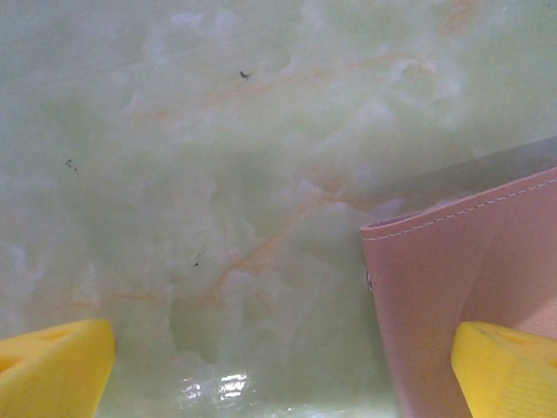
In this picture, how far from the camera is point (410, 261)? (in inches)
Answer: Point (410, 261) sits about 3.5 in away.
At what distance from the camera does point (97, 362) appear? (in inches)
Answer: 3.4 in from the camera.
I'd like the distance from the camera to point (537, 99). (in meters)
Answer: Close to 0.101 m.
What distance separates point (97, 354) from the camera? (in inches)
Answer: Approximately 3.4 in.
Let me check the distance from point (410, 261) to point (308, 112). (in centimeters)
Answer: Roughly 4.9 cm.
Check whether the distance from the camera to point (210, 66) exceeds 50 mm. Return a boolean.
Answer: True
